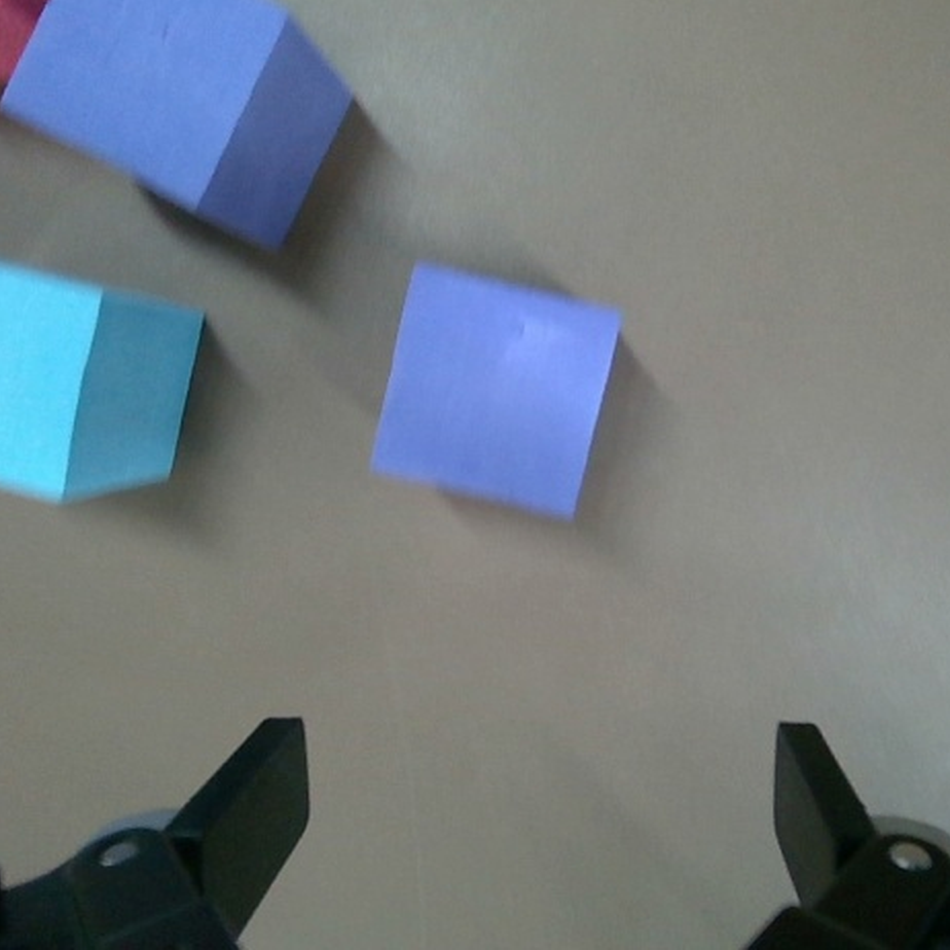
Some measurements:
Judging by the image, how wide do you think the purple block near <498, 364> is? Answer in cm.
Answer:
To fit around the purple block near <498, 364>, the fingers should spread 5.9 cm.
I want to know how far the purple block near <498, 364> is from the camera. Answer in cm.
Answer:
The depth at the purple block near <498, 364> is 22.3 cm.
